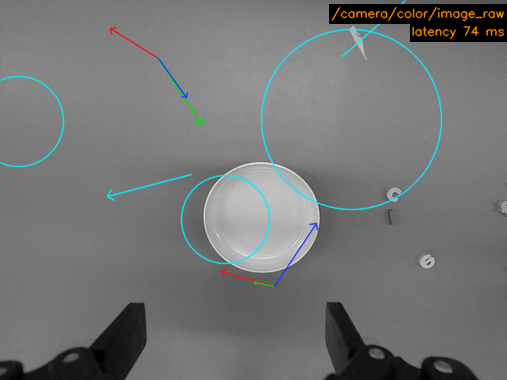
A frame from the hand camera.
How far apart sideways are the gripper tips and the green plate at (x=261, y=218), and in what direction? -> 2.0 centimeters right
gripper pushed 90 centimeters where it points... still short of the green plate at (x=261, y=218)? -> no
